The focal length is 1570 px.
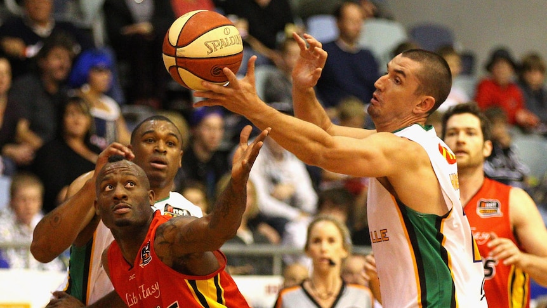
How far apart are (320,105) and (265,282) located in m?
5.54

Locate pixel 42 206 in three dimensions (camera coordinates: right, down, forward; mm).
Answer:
(-2417, 544, 16453)

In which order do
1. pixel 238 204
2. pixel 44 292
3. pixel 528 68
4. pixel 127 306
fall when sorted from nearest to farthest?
pixel 238 204
pixel 127 306
pixel 44 292
pixel 528 68

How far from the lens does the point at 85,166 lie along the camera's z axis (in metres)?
16.4

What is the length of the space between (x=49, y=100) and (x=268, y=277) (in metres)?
4.11

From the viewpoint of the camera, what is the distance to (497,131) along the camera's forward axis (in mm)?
19969

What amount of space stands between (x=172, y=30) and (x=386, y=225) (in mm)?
1585

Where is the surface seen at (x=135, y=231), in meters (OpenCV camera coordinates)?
(-0.75, 0.42, 8.53)

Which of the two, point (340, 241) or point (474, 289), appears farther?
point (340, 241)

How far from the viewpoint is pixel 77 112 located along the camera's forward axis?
54.3 ft

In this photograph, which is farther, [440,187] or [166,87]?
[166,87]

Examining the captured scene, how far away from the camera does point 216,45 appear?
27.6 feet

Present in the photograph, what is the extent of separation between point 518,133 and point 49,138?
9871 millimetres

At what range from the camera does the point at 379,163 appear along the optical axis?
7.89 m

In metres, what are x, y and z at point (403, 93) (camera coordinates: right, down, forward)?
(0.72, -0.33, 8.73)

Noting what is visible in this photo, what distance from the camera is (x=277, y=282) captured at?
15.1 meters

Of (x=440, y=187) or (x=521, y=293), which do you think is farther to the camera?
(x=521, y=293)

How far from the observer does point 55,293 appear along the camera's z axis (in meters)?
9.38

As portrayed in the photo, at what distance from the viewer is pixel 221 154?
19.3 m

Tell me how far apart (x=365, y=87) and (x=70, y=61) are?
5.88 meters

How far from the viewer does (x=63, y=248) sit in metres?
9.34

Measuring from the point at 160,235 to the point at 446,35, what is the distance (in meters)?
20.7

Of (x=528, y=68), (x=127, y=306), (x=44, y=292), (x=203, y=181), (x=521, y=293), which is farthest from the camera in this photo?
(x=528, y=68)
